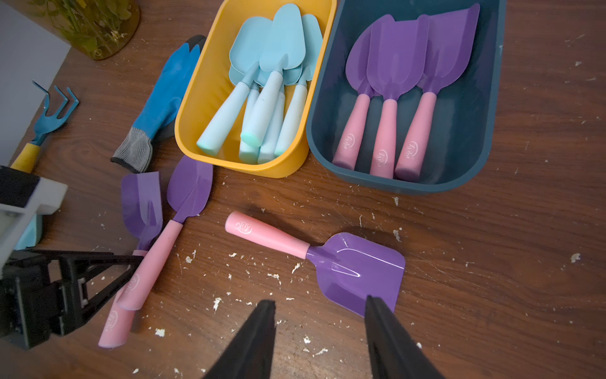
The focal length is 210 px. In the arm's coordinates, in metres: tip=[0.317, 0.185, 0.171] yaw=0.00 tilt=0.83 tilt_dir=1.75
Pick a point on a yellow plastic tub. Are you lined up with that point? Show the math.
Yellow plastic tub: pixel (209, 90)
Going straight down, the gripper lands at: (340, 290)
Offset right in the picture ≈ -0.165 m
Offset up in the picture ≈ 0.235 m
Picture right, in the arm's axes = (cos(yaw), sin(yaw)) = (cos(0.00), sin(0.00)) = (1.000, 0.000)
Picture up, in the arm's axes = (-sin(yaw), cos(yaw)) = (0.000, 1.000)
Move = offset right × picture right + offset up × picture up = -0.165 × (1.000, 0.000) + 0.235 × (0.000, 1.000) = (-0.165, 0.235) m
Target = tip + move = (0.317, 0.185) + (-0.165, 0.235) = (0.152, 0.420) m
Length of the move = √((-0.165)² + 0.235²) = 0.287 m
Lined up (within 0.02 m)? 0.287 ≥ 0.02, so no
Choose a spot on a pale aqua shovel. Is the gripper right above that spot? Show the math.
Pale aqua shovel: pixel (282, 56)
Going straight down, the gripper lands at: (340, 290)
Offset right in the picture ≈ -0.064 m
Offset up in the picture ≈ 0.278 m
Picture right, in the arm's axes = (cos(yaw), sin(yaw)) = (cos(0.00), sin(0.00)) = (1.000, 0.000)
Picture up, in the arm's axes = (-sin(yaw), cos(yaw)) = (0.000, 1.000)
Move = offset right × picture right + offset up × picture up = -0.064 × (1.000, 0.000) + 0.278 × (0.000, 1.000) = (-0.064, 0.278) m
Target = tip + move = (0.317, 0.185) + (-0.064, 0.278) = (0.253, 0.463) m
Length of the move = √((-0.064)² + 0.278²) = 0.285 m
Lined up (within 0.02 m)? 0.285 ≥ 0.02, so no
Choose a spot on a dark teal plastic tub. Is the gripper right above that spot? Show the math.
Dark teal plastic tub: pixel (466, 105)
Going straight down, the gripper lands at: (340, 290)
Offset right in the picture ≈ 0.148 m
Offset up in the picture ≈ 0.180 m
Picture right, in the arm's axes = (cos(yaw), sin(yaw)) = (cos(0.00), sin(0.00)) = (1.000, 0.000)
Picture up, in the arm's axes = (-sin(yaw), cos(yaw)) = (0.000, 1.000)
Move = offset right × picture right + offset up × picture up = 0.148 × (1.000, 0.000) + 0.180 × (0.000, 1.000) = (0.148, 0.180) m
Target = tip + move = (0.317, 0.185) + (0.148, 0.180) = (0.465, 0.365) m
Length of the move = √(0.148² + 0.180²) = 0.233 m
Lined up (within 0.02 m)? 0.233 ≥ 0.02, so no
